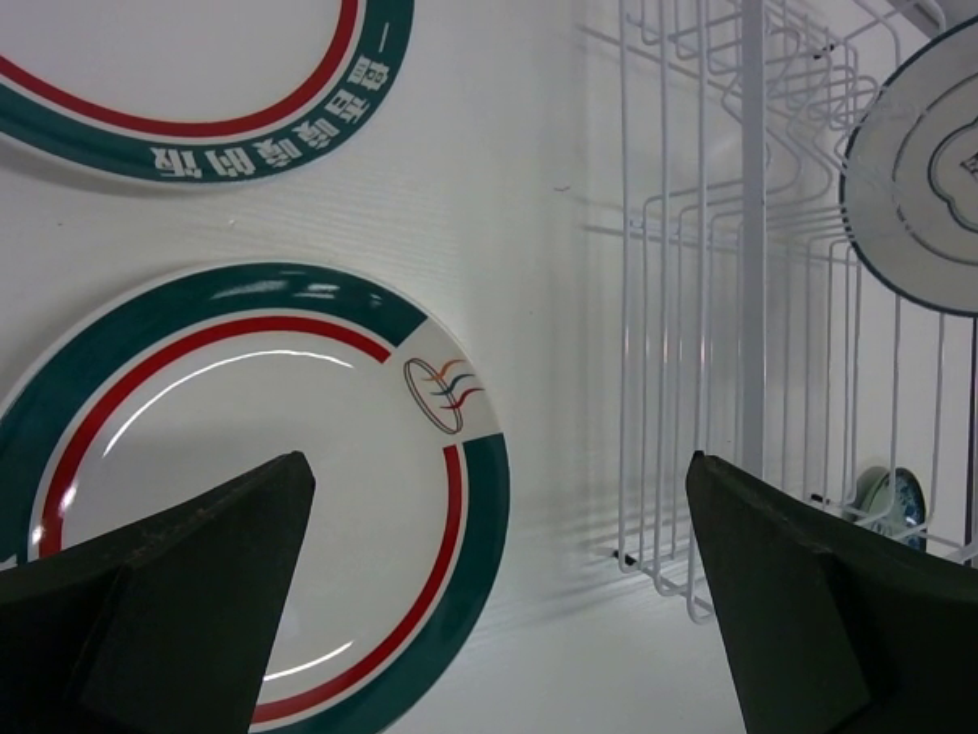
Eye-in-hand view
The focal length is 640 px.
Operator: Let me know the depth of the grey-white plate located at [956, 179].
(A) 15.0 inches (B) 24.2 inches (C) 9.3 inches (D) 39.0 inches
Robot: A
Operator: The grey-white plate located at [956, 179], left or right of the fingertips, and how much?
(A) 10.7 inches right (B) 10.7 inches left
Robot: A
